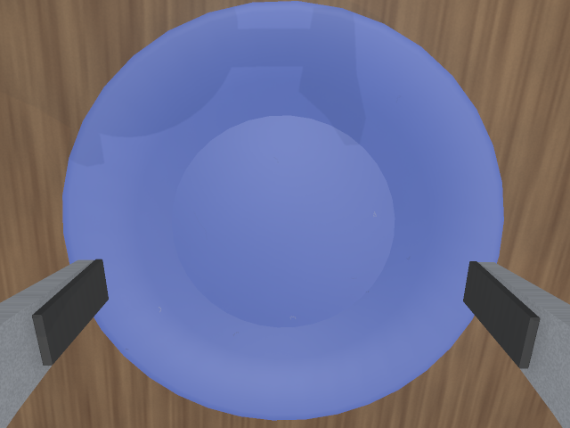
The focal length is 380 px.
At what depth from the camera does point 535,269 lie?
0.599 feet

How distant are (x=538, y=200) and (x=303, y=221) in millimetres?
107

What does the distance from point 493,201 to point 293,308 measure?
0.324 feet

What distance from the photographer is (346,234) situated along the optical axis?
173 mm

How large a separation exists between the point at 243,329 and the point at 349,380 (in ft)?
0.182

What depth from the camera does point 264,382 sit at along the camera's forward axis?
7.19 inches

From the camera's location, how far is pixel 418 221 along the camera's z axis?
167 mm

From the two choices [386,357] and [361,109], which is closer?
[361,109]

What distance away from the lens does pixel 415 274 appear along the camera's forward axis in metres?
0.173

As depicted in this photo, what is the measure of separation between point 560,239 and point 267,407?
0.519ft

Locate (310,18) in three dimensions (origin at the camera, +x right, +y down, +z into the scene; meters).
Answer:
(0.009, -0.068, 0.133)

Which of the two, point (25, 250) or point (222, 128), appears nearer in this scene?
point (222, 128)

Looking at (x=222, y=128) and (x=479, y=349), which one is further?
(x=479, y=349)

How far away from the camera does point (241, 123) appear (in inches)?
6.28

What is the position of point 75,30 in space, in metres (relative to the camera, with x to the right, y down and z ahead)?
(-0.084, -0.073, 0.153)

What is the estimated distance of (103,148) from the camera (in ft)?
0.486

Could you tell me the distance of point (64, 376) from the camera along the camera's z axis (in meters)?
0.200
